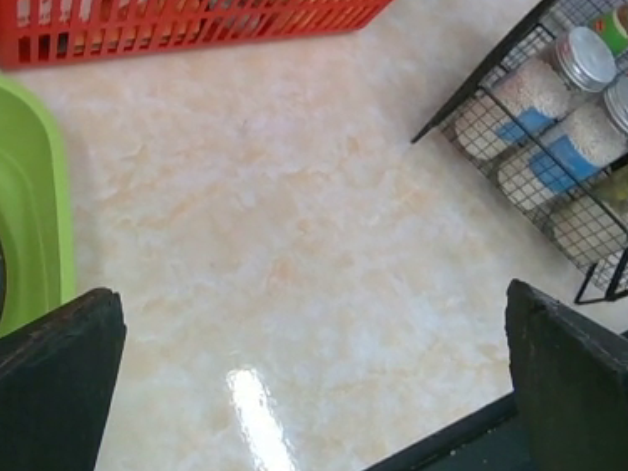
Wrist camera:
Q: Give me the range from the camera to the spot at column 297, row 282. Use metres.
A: 0.567 metres
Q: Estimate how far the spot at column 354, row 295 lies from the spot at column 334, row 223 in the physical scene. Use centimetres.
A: 6.9 centimetres
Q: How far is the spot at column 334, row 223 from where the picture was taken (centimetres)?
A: 60.5 centimetres
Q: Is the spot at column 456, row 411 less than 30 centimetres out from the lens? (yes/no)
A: no
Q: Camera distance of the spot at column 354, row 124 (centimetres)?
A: 66.0 centimetres
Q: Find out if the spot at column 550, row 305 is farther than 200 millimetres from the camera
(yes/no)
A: no
